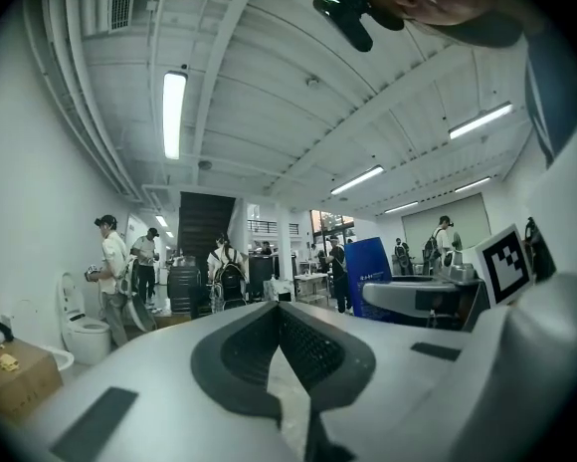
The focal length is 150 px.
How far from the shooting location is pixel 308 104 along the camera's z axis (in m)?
1.528

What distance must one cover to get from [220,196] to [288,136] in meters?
2.323

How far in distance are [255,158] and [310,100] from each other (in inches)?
53.93

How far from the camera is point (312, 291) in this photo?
387.7cm

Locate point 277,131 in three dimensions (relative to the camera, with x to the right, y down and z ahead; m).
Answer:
(-0.148, -1.438, 1.945)

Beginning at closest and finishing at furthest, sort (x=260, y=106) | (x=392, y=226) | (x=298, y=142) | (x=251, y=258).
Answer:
(x=260, y=106), (x=298, y=142), (x=251, y=258), (x=392, y=226)

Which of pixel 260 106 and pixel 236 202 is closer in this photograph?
pixel 260 106

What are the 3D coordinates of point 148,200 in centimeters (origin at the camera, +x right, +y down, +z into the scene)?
(-325.7, -71.1, 266.7)

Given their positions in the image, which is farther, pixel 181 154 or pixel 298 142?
pixel 298 142

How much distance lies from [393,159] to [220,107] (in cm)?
325.4

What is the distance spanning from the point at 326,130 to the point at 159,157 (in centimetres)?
276.7

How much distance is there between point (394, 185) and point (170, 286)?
19.666 ft

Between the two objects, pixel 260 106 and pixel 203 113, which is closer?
pixel 203 113

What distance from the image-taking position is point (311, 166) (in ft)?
9.513

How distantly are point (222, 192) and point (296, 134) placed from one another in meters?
1.938

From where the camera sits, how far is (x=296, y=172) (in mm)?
2712

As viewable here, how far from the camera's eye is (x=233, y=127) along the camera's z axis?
5.713ft

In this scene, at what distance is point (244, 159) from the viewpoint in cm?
246.3

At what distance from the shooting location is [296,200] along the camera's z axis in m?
4.140

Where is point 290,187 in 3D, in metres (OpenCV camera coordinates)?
(0.069, -1.080, 3.672)

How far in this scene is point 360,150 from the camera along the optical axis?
95.99 inches

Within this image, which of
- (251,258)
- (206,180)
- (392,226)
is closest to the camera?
(206,180)

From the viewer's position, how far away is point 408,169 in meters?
2.977
